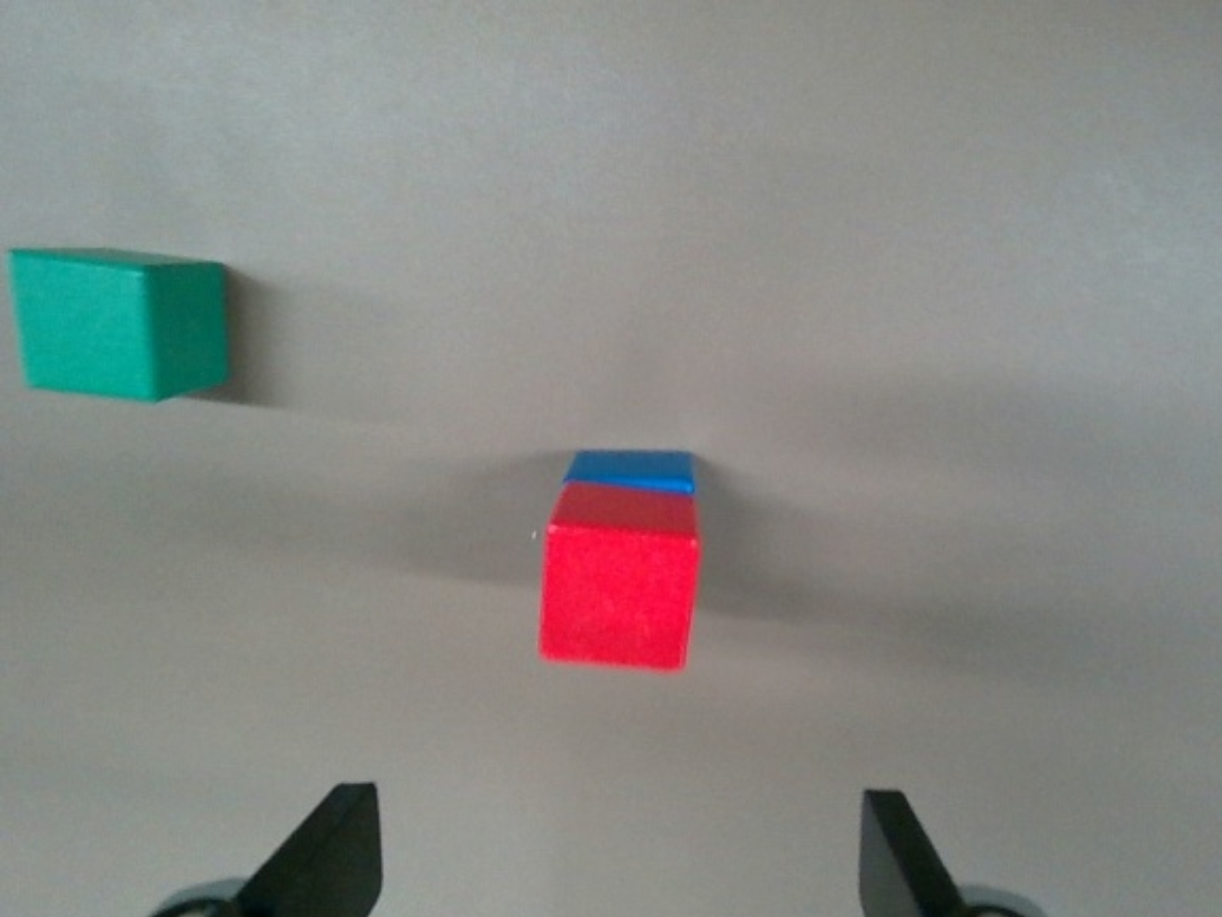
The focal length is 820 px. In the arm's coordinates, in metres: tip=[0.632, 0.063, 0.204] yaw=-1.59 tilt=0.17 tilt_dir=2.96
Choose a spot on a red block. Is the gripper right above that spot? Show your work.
Red block: at (619, 579)
Going straight down, the gripper lands at: (656, 595)
Error right in the image ≈ -0.012 m
Error up in the image ≈ 0.006 m
Image right, in the arm's axes = (cos(yaw), sin(yaw)) = (cos(-1.59), sin(-1.59)) = (-0.019, -1.000)
Image up, in the arm's axes = (-sin(yaw), cos(yaw)) = (1.000, -0.019)
Move = error right × image right + error up × image up = -0.012 × (-0.019, -1.000) + 0.006 × (1.000, -0.019) = (0.006, 0.012) m
New position = tip + move = (0.632, 0.063) + (0.006, 0.012) = (0.638, 0.075) m
Length of the move = √(0.006² + 0.012²) = 0.013 m
Lined up (within 0.02 m)? 0.013 < 0.02, so yes
